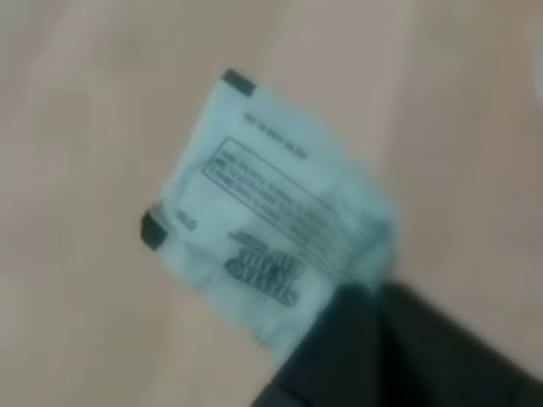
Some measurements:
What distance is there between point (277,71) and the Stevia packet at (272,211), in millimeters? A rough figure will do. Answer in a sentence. The vector from point (277,71) to the Stevia packet at (272,211) has a length of 132 millimetres.
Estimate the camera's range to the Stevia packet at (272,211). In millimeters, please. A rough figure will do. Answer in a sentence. Looking through the camera, the Stevia packet at (272,211) is about 123 millimetres away.
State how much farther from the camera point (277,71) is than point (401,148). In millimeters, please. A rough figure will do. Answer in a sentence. Along the viewing axis, point (277,71) lies beyond point (401,148) by 34 millimetres.
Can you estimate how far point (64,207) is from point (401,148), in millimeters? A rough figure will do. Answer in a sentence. Taking depth into account, point (401,148) and point (64,207) are 105 millimetres apart.
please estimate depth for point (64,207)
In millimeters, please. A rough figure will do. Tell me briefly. The depth at point (64,207) is 238 millimetres.
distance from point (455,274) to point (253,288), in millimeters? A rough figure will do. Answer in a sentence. Taking depth into account, point (455,274) and point (253,288) are 77 millimetres apart.
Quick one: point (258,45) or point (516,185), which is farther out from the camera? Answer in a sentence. Between point (516,185) and point (258,45), the more distant from the lens is point (258,45).
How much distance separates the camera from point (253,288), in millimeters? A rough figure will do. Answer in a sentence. From the viewpoint of this photo, point (253,288) is 125 millimetres away.
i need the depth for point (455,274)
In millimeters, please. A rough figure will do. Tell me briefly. The photo places point (455,274) at a depth of 185 millimetres.
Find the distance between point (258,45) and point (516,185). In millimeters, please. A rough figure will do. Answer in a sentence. The vector from point (258,45) to point (516,185) has a length of 105 millimetres.
